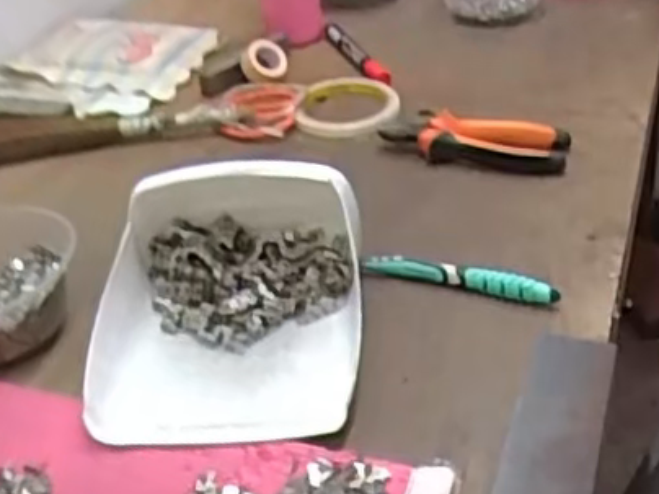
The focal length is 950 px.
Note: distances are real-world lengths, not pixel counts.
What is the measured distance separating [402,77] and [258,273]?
329 mm

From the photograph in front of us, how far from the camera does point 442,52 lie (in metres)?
0.916

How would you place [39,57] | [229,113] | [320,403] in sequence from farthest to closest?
[39,57], [229,113], [320,403]

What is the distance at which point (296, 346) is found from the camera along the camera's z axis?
1.914ft

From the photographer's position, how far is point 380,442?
1.686 ft

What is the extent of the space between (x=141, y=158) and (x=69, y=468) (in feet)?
1.132

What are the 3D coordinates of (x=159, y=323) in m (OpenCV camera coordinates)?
(-0.106, 0.047, 0.607)

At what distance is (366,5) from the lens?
3.422 ft

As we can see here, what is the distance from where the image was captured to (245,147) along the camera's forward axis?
0.817m

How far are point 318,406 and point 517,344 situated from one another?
128mm

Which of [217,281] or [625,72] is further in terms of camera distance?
[625,72]

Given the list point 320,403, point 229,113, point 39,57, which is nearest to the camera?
point 320,403

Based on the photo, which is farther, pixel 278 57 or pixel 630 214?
pixel 278 57

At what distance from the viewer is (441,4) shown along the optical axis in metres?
1.039

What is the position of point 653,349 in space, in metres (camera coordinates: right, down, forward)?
(0.521, 0.165, 1.514)

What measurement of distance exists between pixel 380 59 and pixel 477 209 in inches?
9.44

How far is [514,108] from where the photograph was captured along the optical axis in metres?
0.840

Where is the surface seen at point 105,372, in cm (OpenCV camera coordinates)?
(-12.6, 7.0, 55.7)

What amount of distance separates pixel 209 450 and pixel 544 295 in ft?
0.744

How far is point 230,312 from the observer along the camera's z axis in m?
0.596

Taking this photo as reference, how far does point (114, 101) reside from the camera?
2.920ft

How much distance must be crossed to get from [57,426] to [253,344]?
0.386ft

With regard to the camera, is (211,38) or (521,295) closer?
(521,295)
